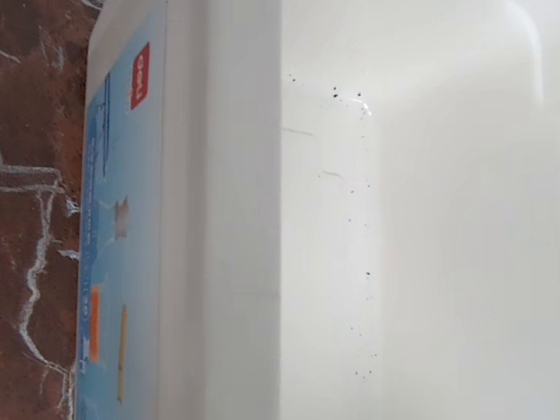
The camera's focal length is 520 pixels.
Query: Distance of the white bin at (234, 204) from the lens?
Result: Roughly 7.9 centimetres from the viewpoint.
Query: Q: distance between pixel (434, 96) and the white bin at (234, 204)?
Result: 23.4 centimetres or so.
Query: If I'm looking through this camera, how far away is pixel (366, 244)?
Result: 32.4 centimetres, roughly.
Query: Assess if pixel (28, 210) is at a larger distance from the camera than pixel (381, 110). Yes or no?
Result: No
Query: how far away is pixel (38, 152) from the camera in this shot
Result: About 22.6 centimetres.
